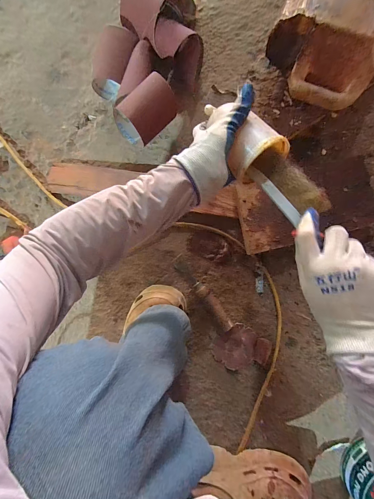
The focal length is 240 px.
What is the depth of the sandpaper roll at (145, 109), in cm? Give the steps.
Edge pixels: (121, 133), (170, 87)
Real span ≈ 13.1 cm
Apparent span = sqrt((170 - 121)^2 + (133 - 87)^2) = 67 px
Depth = focal length * real span / apparent span = 240 * 13.1 / 67 = 46.9 cm
